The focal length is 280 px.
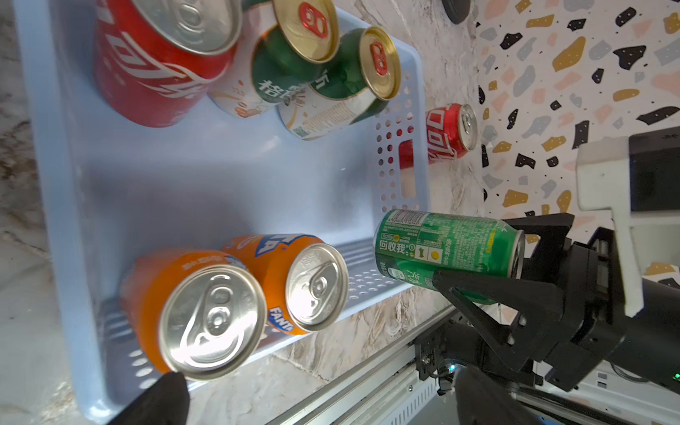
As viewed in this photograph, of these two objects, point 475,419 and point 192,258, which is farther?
point 192,258

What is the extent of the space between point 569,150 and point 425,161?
510 millimetres

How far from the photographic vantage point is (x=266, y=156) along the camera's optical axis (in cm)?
28.1

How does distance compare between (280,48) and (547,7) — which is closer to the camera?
(280,48)

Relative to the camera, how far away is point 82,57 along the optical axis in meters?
0.18

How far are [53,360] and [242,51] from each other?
0.751ft

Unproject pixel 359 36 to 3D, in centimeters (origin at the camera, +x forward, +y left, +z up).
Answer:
(21.6, -1.4, 12.3)

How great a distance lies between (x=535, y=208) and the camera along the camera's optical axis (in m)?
0.70

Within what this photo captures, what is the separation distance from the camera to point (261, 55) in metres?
0.18

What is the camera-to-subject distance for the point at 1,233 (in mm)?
154

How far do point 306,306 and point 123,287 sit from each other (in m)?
0.12

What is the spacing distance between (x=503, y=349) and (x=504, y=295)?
4.2 centimetres

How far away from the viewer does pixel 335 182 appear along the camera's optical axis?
13.69 inches

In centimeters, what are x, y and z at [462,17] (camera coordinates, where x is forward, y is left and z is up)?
(60.2, -24.6, 36.8)

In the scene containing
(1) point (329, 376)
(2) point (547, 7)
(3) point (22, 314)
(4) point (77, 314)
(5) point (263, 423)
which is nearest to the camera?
(4) point (77, 314)

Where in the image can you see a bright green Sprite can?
(444, 247)

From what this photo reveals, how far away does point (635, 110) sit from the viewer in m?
0.59

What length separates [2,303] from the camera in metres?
0.15
